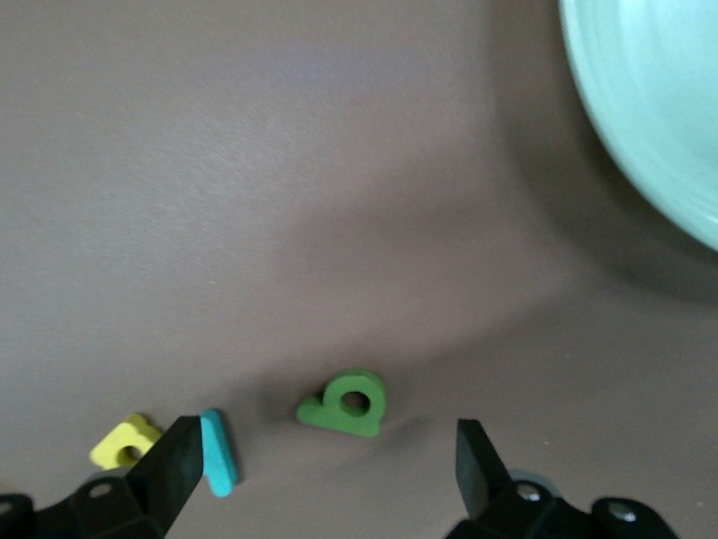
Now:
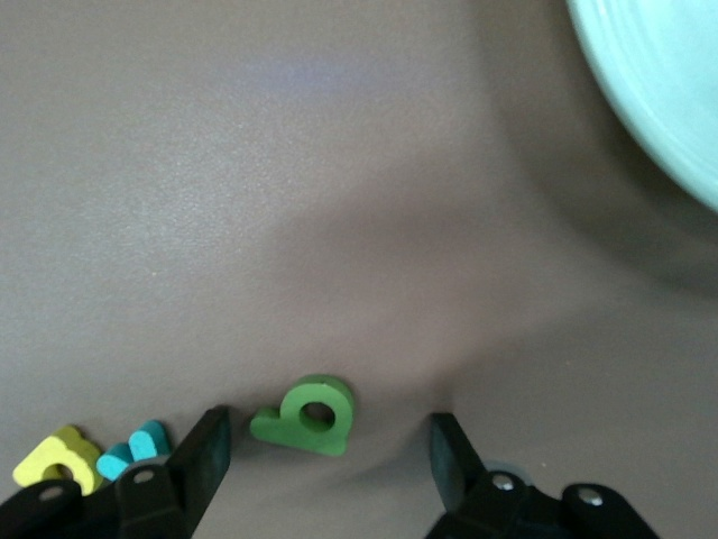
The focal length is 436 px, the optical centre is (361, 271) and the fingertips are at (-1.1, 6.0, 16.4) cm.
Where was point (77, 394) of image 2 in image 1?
[144, 387]
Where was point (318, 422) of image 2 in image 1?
[355, 408]
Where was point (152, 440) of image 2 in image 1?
[211, 426]
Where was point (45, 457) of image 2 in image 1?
[118, 440]
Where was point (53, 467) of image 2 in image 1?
[123, 449]
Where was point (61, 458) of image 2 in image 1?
[132, 441]
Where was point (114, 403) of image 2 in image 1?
[176, 394]
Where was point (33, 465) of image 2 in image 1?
[107, 447]
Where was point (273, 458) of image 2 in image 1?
[318, 440]
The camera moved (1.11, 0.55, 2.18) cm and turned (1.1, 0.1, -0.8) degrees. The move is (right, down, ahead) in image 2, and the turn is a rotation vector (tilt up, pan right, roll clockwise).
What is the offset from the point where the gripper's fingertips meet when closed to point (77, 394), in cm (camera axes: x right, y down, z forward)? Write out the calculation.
Same point in image 1: (144, 387)
Lens distortion: small
Without the rotation = (144, 387) rotated by (-1.1, -0.1, 0.8) degrees = (140, 393)
Shift in x = 140 - 77 = 63 px
Pixels from centre = 140 - 361 = -221 px
Depth = (focal length × move right - pixels from centre × move ahead) / shift = (436 × 1.11 - (-221) × 2.18) / 63 = (483.96 - (-481.78)) / 63 = 965.74 / 63 = 15.3 cm
Right of the camera ≈ -10.1 cm
Down from the camera ≈ 4.4 cm
From the fingertips = (right, down, depth) - fingertips = (-10.1, 4.4, 15.3) - (-1.1, 6.0, 16.4) = (-9.0, -1.6, -1.1) cm
Between the fingers? no
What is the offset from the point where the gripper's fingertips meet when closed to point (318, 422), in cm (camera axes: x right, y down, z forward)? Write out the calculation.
Same point in image 1: (355, 408)
Lens distortion: small
Without the rotation = (355, 408) rotated by (-1.1, -0.1, 0.8) degrees = (352, 417)
Shift in x = 352 - 318 = 34 px
Pixels from centre = 352 - 361 = -9 px
Depth = (focal length × move right - pixels from centre × move ahead) / shift = (436 × 1.11 - (-9) × 2.18) / 34 = (483.96 - (-19.62)) / 34 = 503.58 / 34 = 14.8 cm
Right of the camera = (x - centre x) × depth / focal length = (318 - 361) × 14.8 / 436 = -1.5 cm
Down from the camera = (y - centre y) × depth / focal length = (422 - 271) × 14.8 / 436 = 5.1 cm
From the fingertips = (right, down, depth) - fingertips = (-1.5, 5.1, 14.8) - (-1.1, 6.0, 16.4) = (-0.4, -0.9, -1.6) cm
Between the fingers? yes
